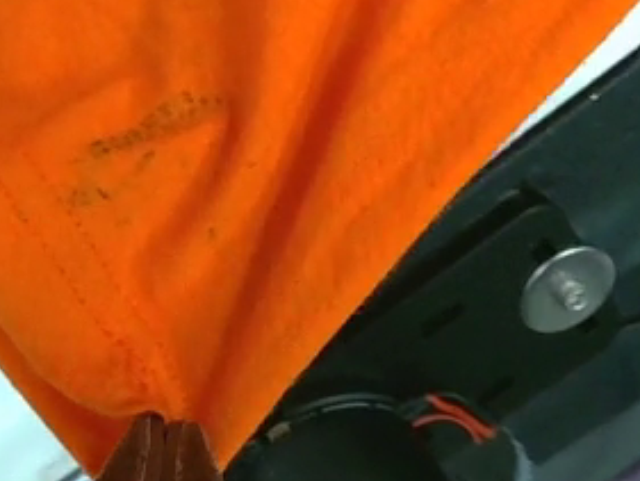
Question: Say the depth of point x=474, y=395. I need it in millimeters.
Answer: 291 millimeters

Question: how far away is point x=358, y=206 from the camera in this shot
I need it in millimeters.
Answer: 185 millimeters

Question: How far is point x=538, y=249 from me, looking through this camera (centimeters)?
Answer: 26.7 centimeters

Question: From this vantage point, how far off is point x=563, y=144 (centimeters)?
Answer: 25.3 centimeters

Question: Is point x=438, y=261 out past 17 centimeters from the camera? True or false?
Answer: true

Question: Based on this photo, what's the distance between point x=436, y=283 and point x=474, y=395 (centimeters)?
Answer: 5.0 centimeters

